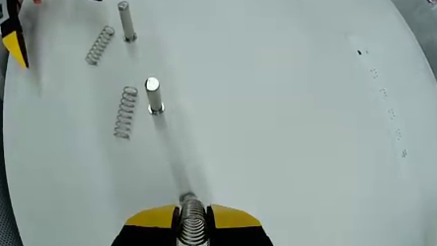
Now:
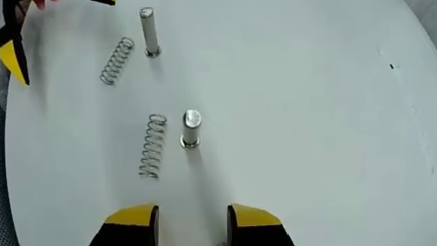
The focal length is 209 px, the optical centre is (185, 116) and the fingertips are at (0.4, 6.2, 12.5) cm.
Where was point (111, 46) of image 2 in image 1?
[96, 34]
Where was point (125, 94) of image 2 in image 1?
[106, 72]
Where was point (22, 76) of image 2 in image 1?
[23, 61]
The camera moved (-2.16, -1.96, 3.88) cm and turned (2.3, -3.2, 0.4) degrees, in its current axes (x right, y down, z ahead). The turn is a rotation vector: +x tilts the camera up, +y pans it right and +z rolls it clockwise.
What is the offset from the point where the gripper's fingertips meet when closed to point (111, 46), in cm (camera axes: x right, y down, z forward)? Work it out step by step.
Match in image 1: (96, 34)
Lens distortion: too large to triangulate
Estimated depth ~ 21.7 cm
Right of the camera ~ -8.3 cm
Down from the camera ~ -7.8 cm
Offset = (right, down, depth) - fingertips = (-8.3, -7.8, 21.7) - (0.4, 6.2, 12.5) = (-8.7, -14.0, 9.2) cm
Between the fingers? no
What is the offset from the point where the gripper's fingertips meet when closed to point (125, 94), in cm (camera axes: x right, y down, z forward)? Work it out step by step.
Match in image 1: (106, 72)
Lens distortion: too large to triangulate
Estimated depth ~ 19.6 cm
Right of the camera ~ -5.8 cm
Down from the camera ~ -2.1 cm
Offset = (right, down, depth) - fingertips = (-5.8, -2.1, 19.6) - (0.4, 6.2, 12.5) = (-6.2, -8.3, 7.1) cm
Between the fingers? no
